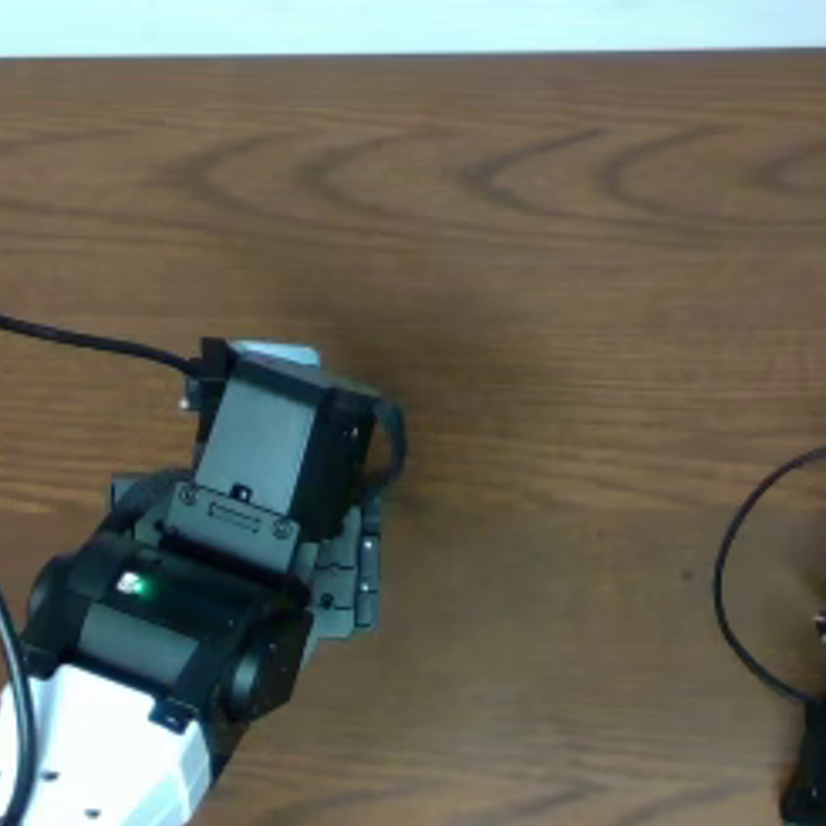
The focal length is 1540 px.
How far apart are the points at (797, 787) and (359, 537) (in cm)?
31.7
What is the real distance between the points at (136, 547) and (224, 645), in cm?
5.4
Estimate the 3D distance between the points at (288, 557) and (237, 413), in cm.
5.5
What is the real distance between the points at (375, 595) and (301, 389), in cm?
18.6
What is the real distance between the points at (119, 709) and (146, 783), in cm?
2.6
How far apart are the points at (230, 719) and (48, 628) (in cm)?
6.9
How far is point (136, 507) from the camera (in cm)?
67.5
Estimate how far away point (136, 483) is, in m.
0.692
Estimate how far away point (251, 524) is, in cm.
55.9
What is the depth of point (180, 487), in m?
0.563
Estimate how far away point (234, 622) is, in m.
0.510
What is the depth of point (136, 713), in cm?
48.9
